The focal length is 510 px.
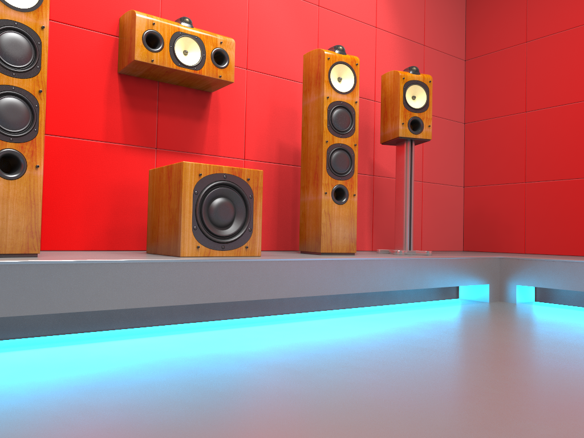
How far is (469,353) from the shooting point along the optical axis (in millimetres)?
1515

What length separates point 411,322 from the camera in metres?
2.05

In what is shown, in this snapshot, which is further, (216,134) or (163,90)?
(216,134)

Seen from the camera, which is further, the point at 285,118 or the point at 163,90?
the point at 285,118

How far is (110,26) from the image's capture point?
235 centimetres

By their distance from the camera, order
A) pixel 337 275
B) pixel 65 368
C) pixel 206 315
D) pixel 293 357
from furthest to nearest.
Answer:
pixel 337 275 → pixel 206 315 → pixel 293 357 → pixel 65 368

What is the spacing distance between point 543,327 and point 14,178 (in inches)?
78.7

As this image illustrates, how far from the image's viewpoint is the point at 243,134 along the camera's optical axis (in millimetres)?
2765

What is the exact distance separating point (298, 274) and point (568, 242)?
2218mm

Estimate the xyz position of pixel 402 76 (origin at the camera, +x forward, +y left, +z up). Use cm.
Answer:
(277, -61, 78)

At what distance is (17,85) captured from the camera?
5.34 ft

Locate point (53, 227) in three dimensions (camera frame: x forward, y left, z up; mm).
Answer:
(2189, 1031, -38)

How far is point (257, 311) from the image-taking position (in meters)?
2.11

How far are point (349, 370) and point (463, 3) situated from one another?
3611mm

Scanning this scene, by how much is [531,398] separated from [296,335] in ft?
2.67

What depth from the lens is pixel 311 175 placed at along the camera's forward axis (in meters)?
2.54

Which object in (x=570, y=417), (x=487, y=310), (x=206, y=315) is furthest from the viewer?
(x=487, y=310)

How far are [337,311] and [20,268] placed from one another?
134cm

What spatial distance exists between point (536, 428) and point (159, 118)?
6.88 feet

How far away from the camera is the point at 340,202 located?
2470 millimetres

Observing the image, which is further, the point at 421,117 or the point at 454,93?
the point at 454,93

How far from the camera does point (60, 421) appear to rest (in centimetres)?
90

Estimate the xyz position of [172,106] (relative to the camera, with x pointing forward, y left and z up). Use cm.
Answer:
(252, 60, 56)
